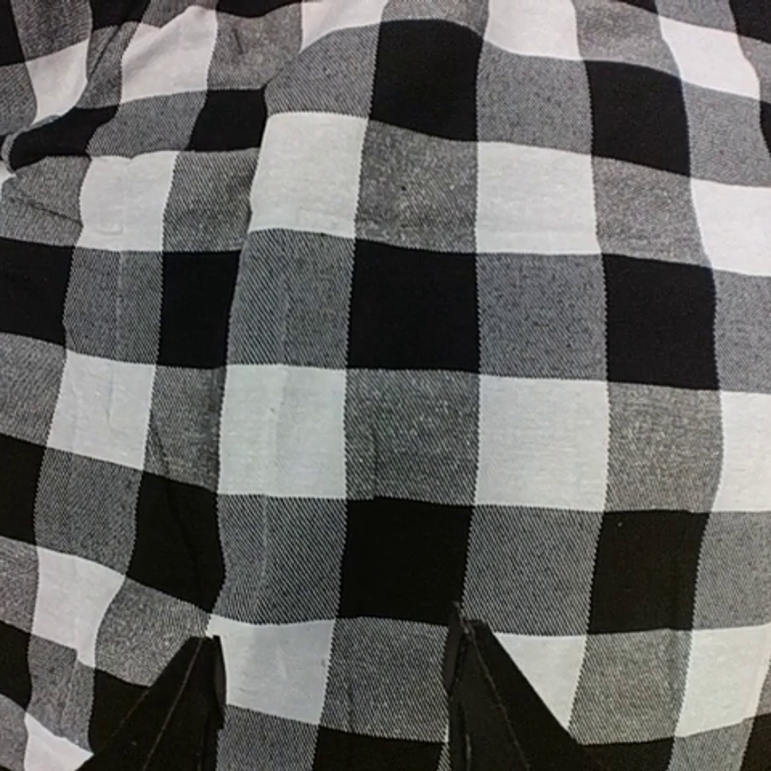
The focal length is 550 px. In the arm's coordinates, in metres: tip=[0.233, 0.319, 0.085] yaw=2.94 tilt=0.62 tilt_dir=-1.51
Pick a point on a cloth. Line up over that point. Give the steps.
Cloth: pixel (389, 312)
Spot straight below the gripper: (356, 587)
Error right in the image ≈ 0.012 m
Error up in the image ≈ 0.081 m
Image right, in the arm's axes = (cos(yaw), sin(yaw)) = (cos(2.94), sin(2.94)) = (-0.980, 0.200)
Image up, in the arm's axes = (-sin(yaw), cos(yaw)) = (-0.200, -0.980)
Move = error right · image right + error up · image up = 0.012 · (-0.980, 0.200) + 0.081 · (-0.200, -0.980) = (-0.028, -0.077) m
Goal = tip + move = (0.233, 0.319) + (-0.028, -0.077) = (0.205, 0.242) m
Length of the move = √((-0.028)² + (-0.077)²) = 0.082 m
Lined up to begin with (within 0.02 m)? 0.082 ≥ 0.02, so no
